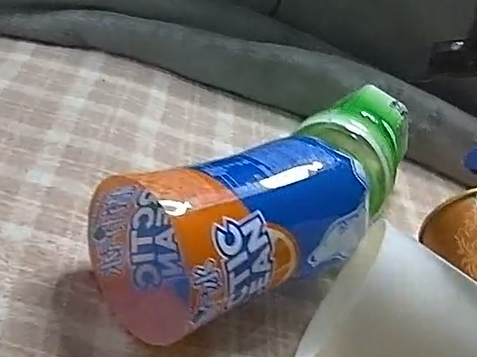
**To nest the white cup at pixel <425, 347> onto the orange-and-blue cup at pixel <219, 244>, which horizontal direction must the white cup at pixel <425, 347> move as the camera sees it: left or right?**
Left

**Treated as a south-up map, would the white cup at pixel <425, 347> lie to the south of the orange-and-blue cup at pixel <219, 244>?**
No

